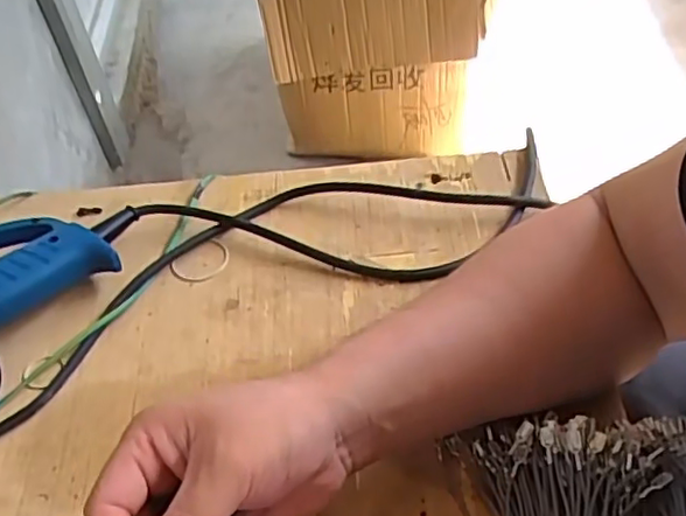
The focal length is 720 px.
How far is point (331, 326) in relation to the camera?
511 millimetres

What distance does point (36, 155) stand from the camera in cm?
122.0

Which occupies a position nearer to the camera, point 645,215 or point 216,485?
point 216,485

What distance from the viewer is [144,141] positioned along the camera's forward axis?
168.4 centimetres

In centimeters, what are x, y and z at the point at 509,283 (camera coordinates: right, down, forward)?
(9.3, 1.5, 40.5)

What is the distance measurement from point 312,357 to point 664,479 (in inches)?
9.15

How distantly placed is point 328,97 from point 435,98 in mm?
232

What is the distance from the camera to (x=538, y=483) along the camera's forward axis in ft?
1.320

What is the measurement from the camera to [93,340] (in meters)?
0.506

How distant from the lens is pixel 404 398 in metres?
0.369

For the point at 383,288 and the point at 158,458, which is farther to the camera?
the point at 383,288

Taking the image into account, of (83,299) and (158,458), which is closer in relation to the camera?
(158,458)

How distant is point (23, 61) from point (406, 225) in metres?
0.869

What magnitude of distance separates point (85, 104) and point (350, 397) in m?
1.212

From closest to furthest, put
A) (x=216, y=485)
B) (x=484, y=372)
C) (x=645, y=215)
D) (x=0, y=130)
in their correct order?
1. (x=216, y=485)
2. (x=484, y=372)
3. (x=645, y=215)
4. (x=0, y=130)

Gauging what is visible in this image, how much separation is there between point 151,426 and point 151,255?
27.4cm

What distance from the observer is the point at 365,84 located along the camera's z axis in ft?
5.047

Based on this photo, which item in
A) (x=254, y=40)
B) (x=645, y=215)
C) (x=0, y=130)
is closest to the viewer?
(x=645, y=215)

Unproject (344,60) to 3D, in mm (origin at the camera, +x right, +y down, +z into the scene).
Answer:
(2, -384, 1478)

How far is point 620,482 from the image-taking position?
382 millimetres

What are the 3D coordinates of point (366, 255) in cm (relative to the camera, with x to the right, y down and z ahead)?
(1.8, -0.1, 55.4)

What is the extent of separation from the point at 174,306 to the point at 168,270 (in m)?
0.035

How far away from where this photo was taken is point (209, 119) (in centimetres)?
171.5
